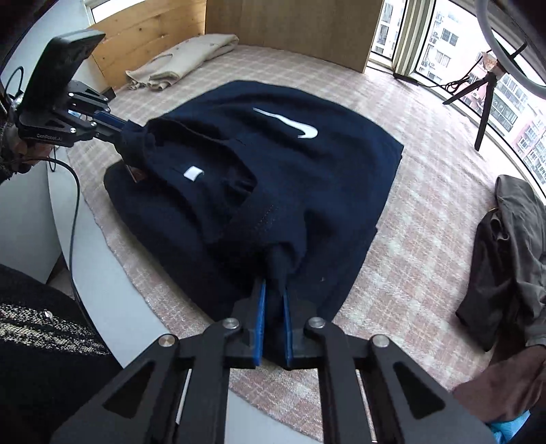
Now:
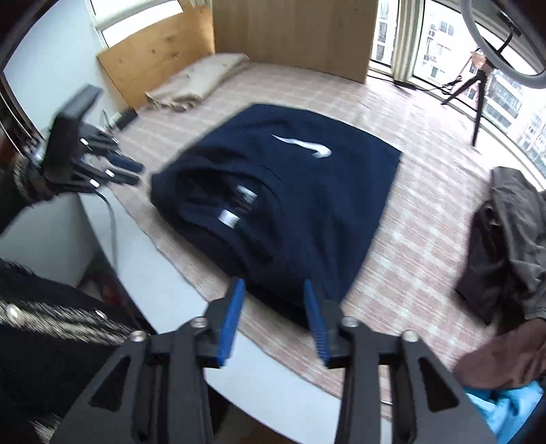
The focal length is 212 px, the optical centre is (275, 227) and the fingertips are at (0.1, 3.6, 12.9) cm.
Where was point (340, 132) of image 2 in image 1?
[333, 114]
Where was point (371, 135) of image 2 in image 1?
[369, 121]
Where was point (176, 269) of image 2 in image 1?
[124, 272]
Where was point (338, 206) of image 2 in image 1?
[326, 200]
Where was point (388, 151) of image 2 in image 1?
[389, 140]
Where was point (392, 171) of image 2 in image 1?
[392, 167]
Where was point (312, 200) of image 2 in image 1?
[294, 188]
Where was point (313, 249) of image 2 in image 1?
[292, 252]
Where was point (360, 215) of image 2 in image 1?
[353, 215]
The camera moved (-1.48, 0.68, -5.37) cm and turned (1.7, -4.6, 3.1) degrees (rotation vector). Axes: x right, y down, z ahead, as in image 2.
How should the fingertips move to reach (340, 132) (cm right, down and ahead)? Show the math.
Same point in image 1: (333, 114)
Lens distortion: too large to triangulate
Depth by eye ≈ 27.0 cm
Right of the camera ≈ 9.2 cm
Down from the camera ≈ -13.5 cm
Offset = (right, down, depth) − fingertips = (9.2, -13.5, 27.0) − (0.1, 3.6, 12.9) = (9.1, -17.1, 14.1) cm
Between the fingers? no
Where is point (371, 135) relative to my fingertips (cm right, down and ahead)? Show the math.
Same point in image 1: (369, 121)
Lens distortion: too large to triangulate
Depth by eye ≈ 26.2 cm
Right of the camera ≈ 13.9 cm
Down from the camera ≈ -13.2 cm
Offset = (right, down, depth) − fingertips = (13.9, -13.2, 26.2) − (0.1, 3.6, 12.9) = (13.8, -16.8, 13.3) cm
Between the fingers? no
